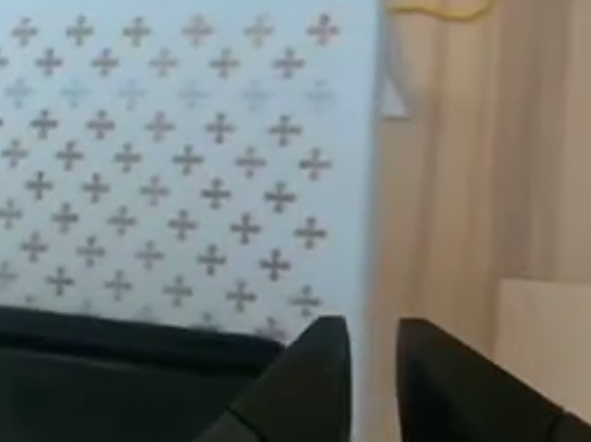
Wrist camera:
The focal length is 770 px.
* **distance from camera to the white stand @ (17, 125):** 7.8 in
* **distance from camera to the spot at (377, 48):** 7.1 in
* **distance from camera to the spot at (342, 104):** 7.1 in
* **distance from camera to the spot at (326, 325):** 4.1 in
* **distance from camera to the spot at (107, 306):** 7.4 in
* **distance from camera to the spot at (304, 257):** 7.0 in
